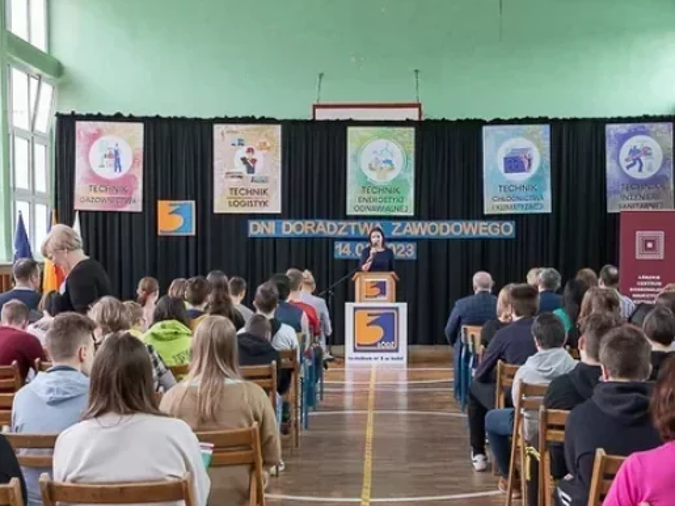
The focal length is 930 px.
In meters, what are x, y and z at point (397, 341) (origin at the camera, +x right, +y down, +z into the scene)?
(0.77, 1.12, 11.61)

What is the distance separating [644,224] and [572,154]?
1619mm

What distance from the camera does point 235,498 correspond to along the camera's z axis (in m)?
3.75

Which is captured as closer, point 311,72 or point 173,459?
point 173,459

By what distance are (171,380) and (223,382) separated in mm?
894

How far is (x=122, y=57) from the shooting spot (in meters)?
15.0

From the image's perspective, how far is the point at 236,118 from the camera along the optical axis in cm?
1390

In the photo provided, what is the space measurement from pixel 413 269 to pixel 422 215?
0.83 metres

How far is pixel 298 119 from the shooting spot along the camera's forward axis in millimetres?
14009

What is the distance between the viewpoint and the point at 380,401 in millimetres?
8970

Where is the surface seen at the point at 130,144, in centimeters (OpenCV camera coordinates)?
(-295, -153, 1378)

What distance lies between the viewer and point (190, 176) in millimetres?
14169

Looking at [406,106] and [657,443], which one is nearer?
[657,443]

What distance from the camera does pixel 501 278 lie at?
14.1 metres

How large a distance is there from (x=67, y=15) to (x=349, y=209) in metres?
5.39

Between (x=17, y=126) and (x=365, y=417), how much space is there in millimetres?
8242

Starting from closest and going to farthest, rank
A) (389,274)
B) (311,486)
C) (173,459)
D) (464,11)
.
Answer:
(173,459)
(311,486)
(389,274)
(464,11)

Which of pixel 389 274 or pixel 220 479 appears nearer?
pixel 220 479

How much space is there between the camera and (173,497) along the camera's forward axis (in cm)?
278

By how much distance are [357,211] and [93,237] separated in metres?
3.94

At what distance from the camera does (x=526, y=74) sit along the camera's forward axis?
14.8m

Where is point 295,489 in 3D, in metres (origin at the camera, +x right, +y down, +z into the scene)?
(-0.26, 1.46, 5.69)

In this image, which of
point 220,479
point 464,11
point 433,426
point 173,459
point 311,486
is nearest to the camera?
point 173,459
